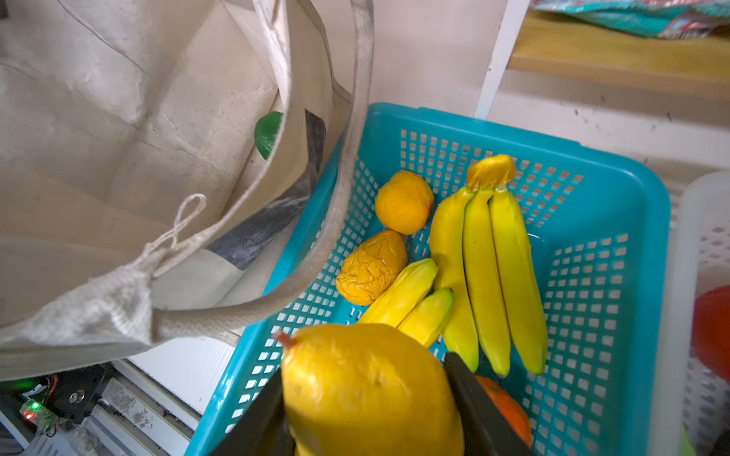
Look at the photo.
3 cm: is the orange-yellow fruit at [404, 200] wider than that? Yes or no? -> yes
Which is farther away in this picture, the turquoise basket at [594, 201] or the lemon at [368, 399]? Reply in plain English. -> The turquoise basket is further away.
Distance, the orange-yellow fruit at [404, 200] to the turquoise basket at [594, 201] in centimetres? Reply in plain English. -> Close to 16.4 cm.
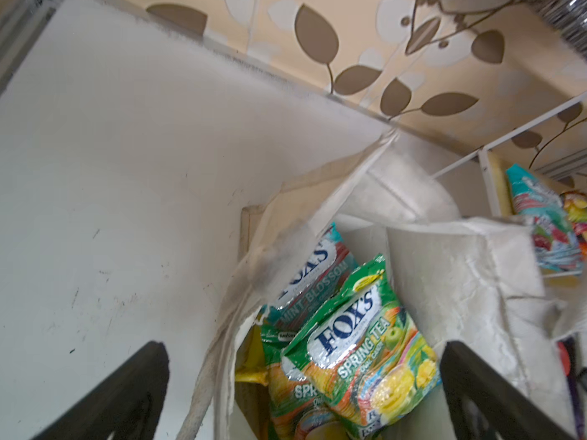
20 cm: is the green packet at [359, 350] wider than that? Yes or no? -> no
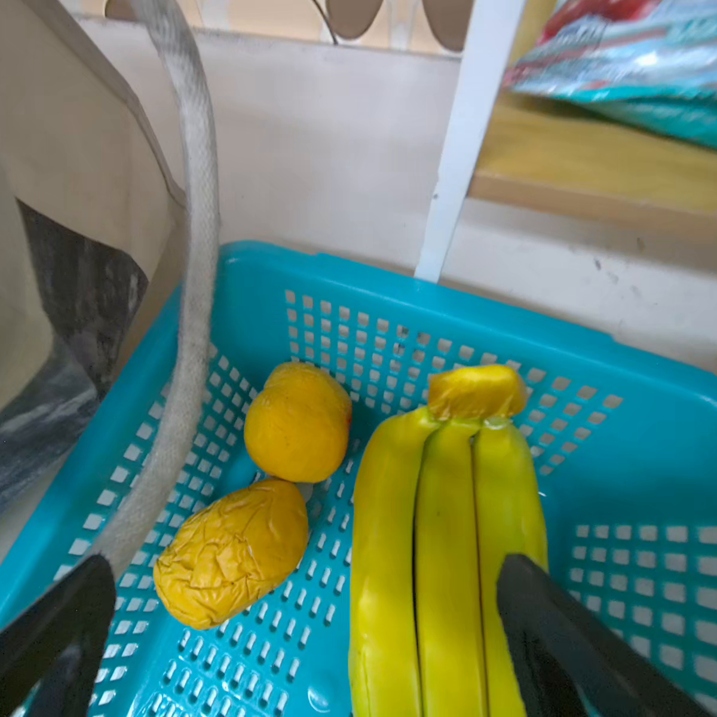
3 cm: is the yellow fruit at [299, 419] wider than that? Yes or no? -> yes
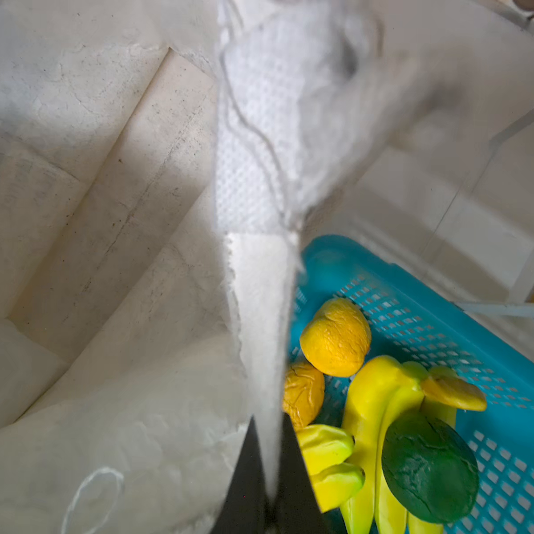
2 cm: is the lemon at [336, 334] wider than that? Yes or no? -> yes
